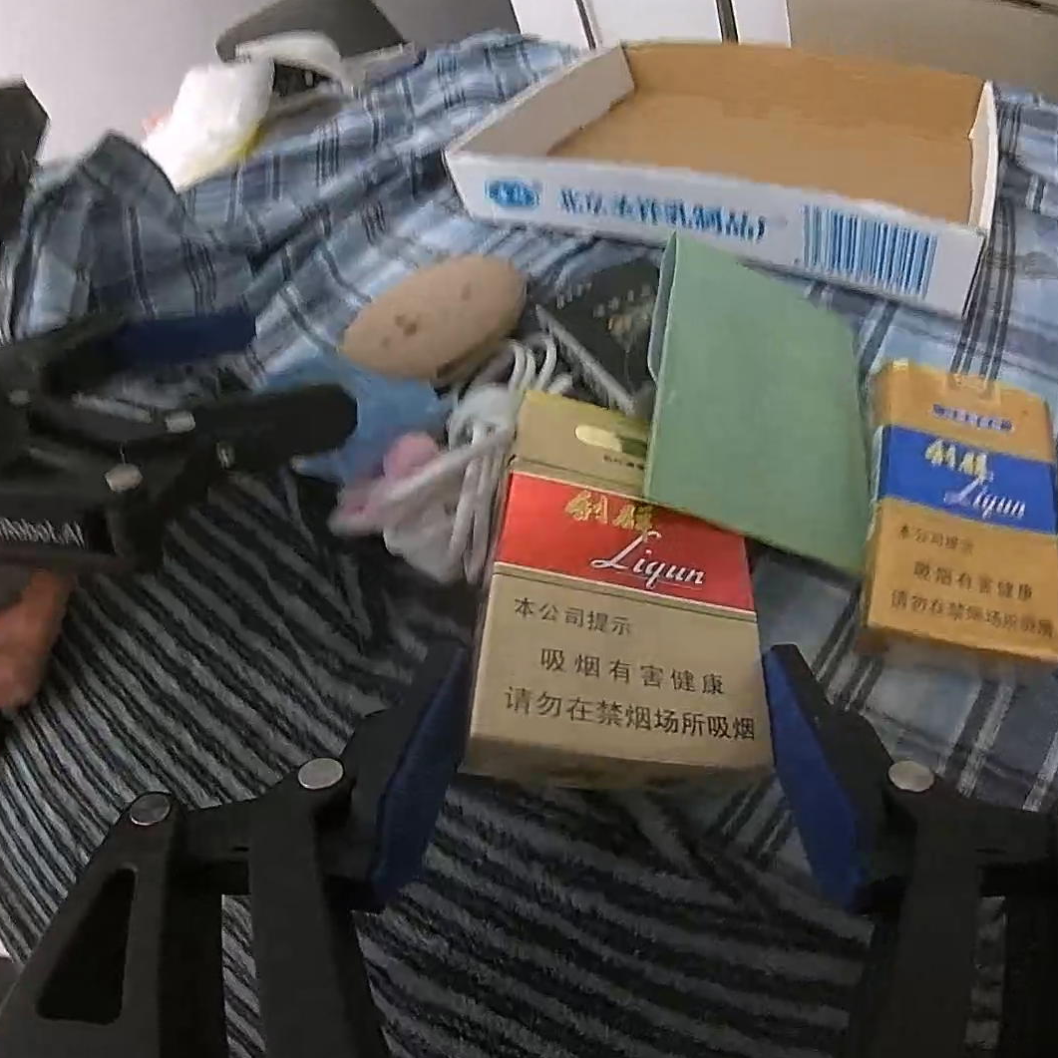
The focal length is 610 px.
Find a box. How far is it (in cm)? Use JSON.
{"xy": [618, 652], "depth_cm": 10.4}
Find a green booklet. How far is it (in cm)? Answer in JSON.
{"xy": [757, 437], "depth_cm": 15.0}
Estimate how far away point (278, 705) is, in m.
0.14
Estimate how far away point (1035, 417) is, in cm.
14.4
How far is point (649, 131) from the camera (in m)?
0.31
